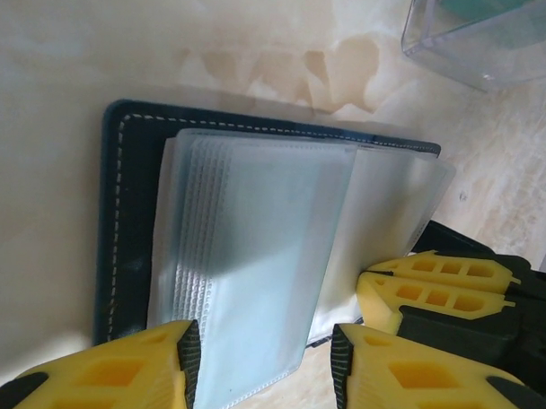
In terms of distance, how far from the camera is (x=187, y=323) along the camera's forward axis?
8.5 cm

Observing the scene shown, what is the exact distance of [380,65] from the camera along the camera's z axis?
138 millimetres

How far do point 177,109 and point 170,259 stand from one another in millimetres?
39

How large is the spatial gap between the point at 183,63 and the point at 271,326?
89 mm

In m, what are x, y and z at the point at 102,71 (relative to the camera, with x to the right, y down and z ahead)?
(-0.037, -0.029, 0.076)

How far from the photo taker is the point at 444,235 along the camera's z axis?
19.2 cm

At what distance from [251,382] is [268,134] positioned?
0.089 m

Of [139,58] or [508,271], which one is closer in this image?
[139,58]

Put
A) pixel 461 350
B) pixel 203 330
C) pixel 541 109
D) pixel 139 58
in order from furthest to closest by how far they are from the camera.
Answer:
pixel 541 109, pixel 461 350, pixel 203 330, pixel 139 58

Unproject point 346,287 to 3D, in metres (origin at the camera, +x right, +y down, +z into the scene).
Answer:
(0.035, 0.040, 0.171)

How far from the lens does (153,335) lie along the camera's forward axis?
79mm

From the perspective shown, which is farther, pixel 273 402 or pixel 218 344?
pixel 273 402

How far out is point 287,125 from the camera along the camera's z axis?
0.376 feet

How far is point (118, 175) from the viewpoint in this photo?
84 mm

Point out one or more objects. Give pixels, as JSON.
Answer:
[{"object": "clear box", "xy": [467, 55]}]

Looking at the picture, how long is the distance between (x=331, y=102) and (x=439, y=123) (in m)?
0.088

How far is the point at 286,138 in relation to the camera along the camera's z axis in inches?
4.50

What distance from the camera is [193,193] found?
88 mm
